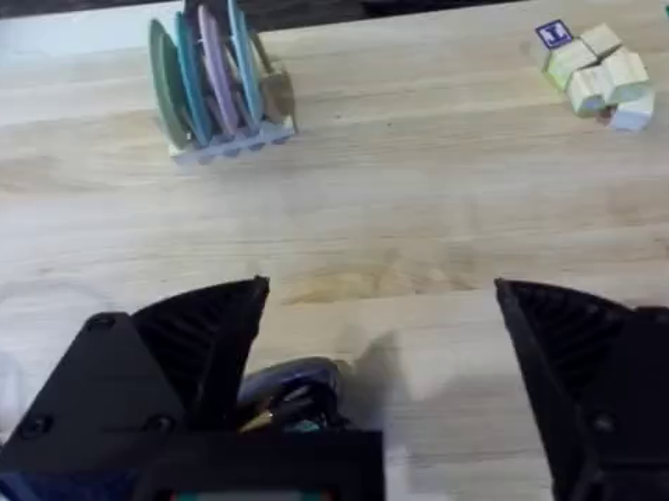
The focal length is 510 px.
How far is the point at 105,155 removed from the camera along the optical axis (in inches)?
21.56

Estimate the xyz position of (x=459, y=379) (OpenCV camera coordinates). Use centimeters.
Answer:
(10.3, 10.6, 41.4)

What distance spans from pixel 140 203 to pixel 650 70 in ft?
1.716

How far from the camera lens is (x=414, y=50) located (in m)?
0.532

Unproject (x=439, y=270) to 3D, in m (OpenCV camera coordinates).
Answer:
(0.094, 0.018, 0.447)

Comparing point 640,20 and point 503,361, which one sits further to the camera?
point 640,20

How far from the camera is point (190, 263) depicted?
0.490 m

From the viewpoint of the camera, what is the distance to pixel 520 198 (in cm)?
45.7

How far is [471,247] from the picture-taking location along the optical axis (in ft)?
1.474

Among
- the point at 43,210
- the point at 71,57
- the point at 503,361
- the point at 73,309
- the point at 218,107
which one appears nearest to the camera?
the point at 503,361

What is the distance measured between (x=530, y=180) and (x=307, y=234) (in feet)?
0.703

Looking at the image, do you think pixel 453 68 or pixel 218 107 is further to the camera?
pixel 453 68

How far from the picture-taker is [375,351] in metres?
0.433

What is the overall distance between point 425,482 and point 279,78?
41.1 centimetres

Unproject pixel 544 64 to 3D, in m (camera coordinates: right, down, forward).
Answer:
(0.211, -0.188, 0.495)

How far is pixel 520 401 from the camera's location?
40.0 centimetres

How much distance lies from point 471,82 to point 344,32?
0.152 metres

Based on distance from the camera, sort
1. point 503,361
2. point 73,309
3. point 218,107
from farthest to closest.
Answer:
point 73,309 → point 218,107 → point 503,361

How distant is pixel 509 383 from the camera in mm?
406

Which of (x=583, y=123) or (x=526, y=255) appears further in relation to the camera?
(x=583, y=123)

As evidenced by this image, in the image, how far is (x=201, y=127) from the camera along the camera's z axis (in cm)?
46.1

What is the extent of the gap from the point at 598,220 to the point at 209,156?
0.378m

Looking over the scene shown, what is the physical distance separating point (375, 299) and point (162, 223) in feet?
0.730
